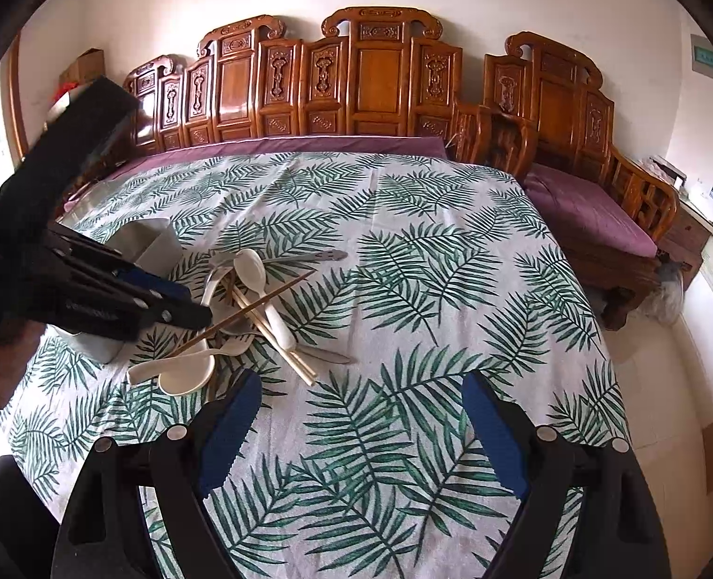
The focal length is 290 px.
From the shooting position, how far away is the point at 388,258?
34.0 centimetres

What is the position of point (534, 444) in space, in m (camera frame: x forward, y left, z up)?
(0.067, -0.055, -0.047)

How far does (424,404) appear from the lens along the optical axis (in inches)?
8.33

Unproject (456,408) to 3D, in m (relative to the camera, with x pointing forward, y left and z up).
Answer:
(0.207, -0.080, -0.095)

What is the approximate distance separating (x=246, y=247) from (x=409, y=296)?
8.65 inches

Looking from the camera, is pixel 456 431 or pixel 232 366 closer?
pixel 456 431

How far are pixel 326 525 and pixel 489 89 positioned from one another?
55.66 inches

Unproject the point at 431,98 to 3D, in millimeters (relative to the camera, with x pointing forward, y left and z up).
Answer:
(1004, -313, 815)

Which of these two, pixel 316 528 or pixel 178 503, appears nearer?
pixel 178 503

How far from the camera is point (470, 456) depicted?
178 mm

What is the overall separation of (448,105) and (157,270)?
1.21 m

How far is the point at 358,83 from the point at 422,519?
1366 mm

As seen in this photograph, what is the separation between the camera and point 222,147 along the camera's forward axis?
113.8cm

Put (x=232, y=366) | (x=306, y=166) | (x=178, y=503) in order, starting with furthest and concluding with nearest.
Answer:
(x=306, y=166)
(x=232, y=366)
(x=178, y=503)

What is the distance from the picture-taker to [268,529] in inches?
5.49

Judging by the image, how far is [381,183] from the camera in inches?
19.44

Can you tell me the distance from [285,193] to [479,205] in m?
0.33

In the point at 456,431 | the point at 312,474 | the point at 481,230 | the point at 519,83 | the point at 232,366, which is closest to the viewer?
the point at 312,474

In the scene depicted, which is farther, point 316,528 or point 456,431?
point 456,431

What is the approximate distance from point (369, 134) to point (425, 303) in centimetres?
109.9

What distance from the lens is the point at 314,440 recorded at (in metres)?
0.19

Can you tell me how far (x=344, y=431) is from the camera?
0.646 ft

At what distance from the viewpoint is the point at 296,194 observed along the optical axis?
0.47 m
